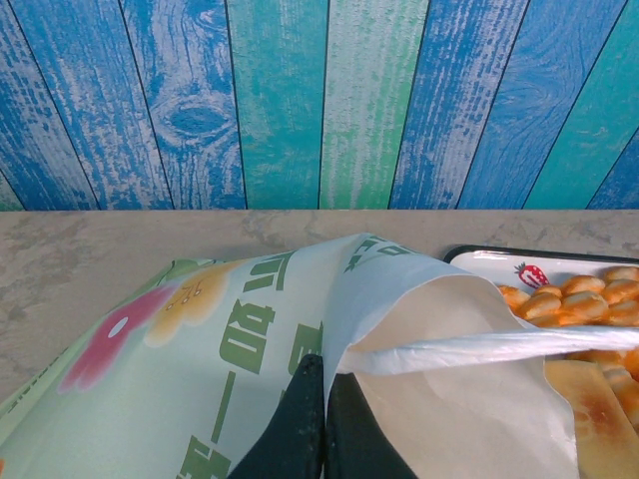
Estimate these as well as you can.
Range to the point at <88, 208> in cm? Approximately 50.4cm.
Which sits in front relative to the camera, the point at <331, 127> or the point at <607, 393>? Pretty sure it's the point at <607, 393>.
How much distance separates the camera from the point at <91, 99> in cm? Its depth is about 40.8cm.
